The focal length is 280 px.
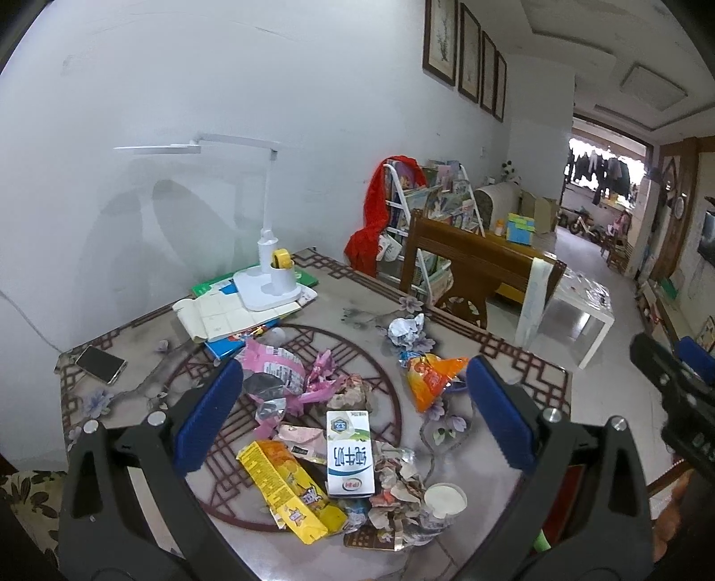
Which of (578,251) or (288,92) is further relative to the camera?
(578,251)

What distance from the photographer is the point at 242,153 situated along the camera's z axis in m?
0.648

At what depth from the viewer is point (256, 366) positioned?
1.182 feet

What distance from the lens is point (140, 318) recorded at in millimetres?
558

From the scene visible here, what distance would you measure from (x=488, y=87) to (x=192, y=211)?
2465 millimetres

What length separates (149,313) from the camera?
22.77 inches

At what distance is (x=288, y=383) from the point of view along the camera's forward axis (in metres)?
0.360

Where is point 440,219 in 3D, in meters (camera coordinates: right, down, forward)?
(0.447, -0.325, 1.380)

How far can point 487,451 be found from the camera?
0.338 meters

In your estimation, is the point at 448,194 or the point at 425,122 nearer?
the point at 425,122

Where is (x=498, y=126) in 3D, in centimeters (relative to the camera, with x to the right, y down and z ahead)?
(151.9, -163.1, 229.3)

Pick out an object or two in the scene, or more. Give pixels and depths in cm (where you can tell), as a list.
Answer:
- worktop (492, 358)
- orange packet (431, 378): 41.3 cm
- foil ball (405, 330): 53.4 cm
- yellow box (291, 490): 21.7 cm
- pink wrapper (286, 371): 37.0 cm
- milk carton (350, 454): 27.0 cm

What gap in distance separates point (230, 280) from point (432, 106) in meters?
1.333

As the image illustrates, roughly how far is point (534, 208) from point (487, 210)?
4.466 ft

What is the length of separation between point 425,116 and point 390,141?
0.347 meters

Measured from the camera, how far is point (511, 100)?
239.0cm

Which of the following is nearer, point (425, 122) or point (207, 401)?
point (207, 401)

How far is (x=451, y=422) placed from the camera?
1.295 feet
